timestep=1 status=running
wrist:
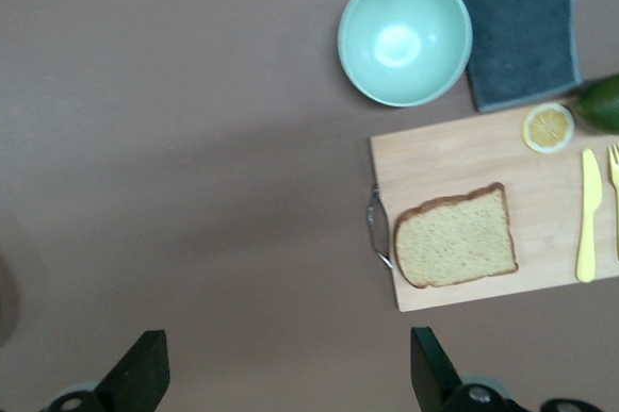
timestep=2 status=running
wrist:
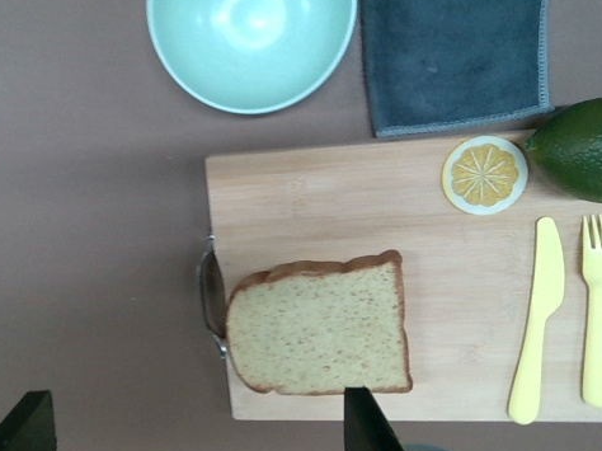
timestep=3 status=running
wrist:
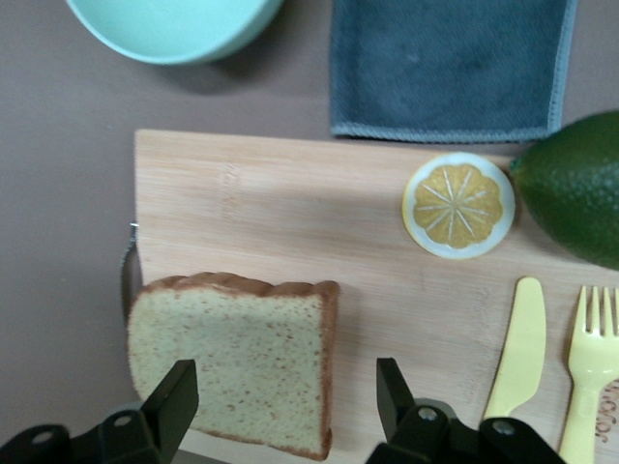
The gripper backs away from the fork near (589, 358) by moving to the left.
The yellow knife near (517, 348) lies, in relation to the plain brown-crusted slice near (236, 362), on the right side of it in the image.
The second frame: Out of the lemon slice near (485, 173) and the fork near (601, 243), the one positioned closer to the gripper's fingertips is the lemon slice.
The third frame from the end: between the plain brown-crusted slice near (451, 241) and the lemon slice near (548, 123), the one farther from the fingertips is the lemon slice.
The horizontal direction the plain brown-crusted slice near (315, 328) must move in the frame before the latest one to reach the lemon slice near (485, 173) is right.
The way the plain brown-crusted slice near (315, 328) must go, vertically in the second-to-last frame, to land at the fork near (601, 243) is up.
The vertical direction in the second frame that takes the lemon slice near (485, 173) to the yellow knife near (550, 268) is down.
